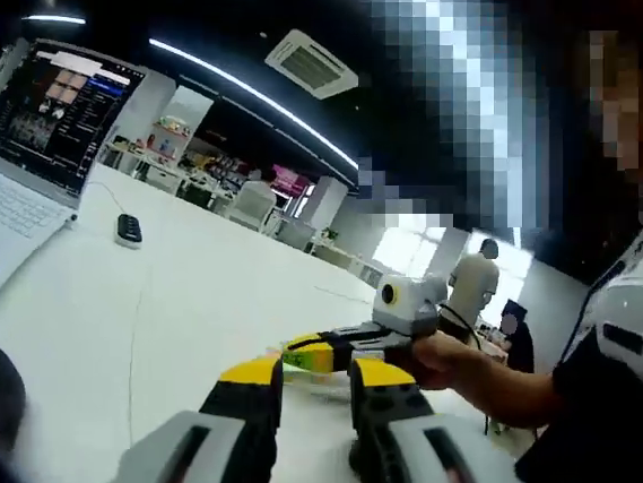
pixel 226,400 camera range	65 mm
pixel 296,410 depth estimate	177 mm
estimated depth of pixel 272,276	575 mm
